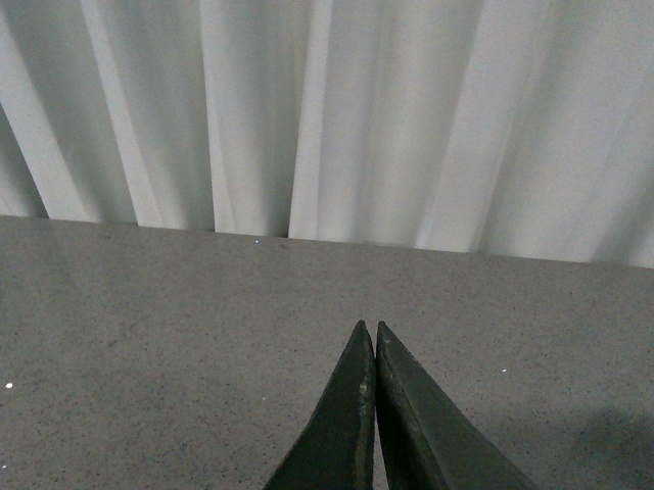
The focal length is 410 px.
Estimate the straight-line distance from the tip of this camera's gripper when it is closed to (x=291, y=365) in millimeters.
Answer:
363

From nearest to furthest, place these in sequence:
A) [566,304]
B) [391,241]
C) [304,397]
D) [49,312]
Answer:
[304,397]
[49,312]
[566,304]
[391,241]

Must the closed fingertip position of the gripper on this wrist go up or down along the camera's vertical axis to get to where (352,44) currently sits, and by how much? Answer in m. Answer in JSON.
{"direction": "up", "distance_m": 0.267}

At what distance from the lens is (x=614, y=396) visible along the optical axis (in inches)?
16.65

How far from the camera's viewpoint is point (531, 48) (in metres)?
0.47

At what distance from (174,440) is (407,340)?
26.9cm

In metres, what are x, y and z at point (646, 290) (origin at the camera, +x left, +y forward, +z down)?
(-0.460, 0.581, 0.057)

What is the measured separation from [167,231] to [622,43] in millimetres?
668

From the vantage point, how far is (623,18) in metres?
0.44

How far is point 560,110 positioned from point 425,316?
313 millimetres

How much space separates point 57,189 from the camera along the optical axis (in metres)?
0.66

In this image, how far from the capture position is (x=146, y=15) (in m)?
0.50

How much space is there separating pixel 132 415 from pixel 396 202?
1.472 feet

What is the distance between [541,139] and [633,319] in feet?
0.87

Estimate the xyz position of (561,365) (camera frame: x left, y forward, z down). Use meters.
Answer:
(-0.265, 0.456, 0.130)

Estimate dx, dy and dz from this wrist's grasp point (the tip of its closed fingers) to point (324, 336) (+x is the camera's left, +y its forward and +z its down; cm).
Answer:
(1.1, 38.3, 8.0)

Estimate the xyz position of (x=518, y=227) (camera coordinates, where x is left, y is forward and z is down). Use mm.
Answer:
(-295, 625, -37)

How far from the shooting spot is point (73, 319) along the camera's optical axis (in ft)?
1.63

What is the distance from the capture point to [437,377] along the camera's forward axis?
439 mm

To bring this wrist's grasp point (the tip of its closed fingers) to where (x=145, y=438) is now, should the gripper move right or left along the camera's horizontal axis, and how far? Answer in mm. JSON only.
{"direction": "left", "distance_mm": 174}

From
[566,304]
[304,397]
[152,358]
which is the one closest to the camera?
[304,397]

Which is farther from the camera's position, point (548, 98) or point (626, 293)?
point (626, 293)

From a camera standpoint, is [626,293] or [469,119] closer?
[469,119]

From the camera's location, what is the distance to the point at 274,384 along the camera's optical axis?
16.70 inches

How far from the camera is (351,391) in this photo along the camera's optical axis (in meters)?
0.07

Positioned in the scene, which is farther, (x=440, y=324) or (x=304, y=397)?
(x=440, y=324)

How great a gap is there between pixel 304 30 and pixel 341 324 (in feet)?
1.20
